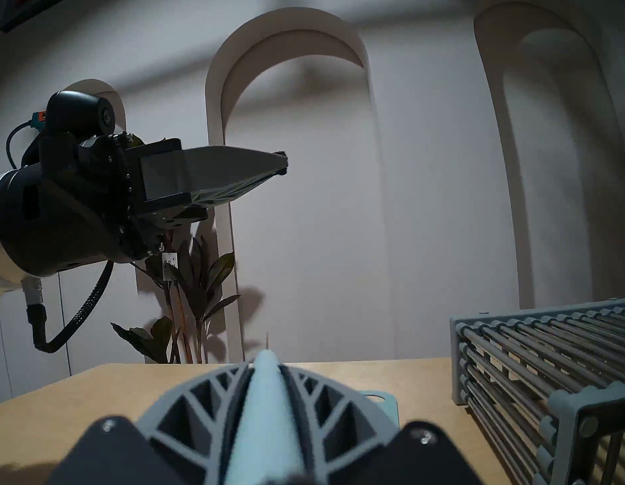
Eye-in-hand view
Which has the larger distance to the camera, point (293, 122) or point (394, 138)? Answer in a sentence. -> Point (293, 122) is further away.
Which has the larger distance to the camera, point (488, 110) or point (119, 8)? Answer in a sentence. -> Point (119, 8) is further away.
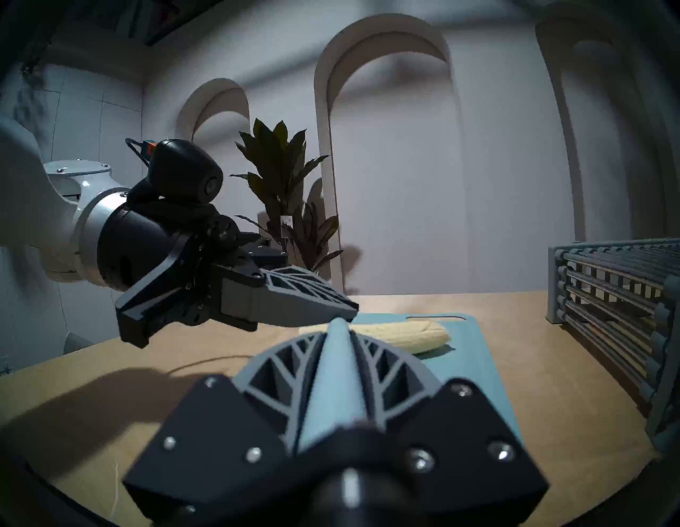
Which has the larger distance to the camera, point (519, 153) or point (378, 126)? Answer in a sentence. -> Point (378, 126) is further away.
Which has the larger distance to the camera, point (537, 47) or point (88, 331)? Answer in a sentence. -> Point (88, 331) is further away.
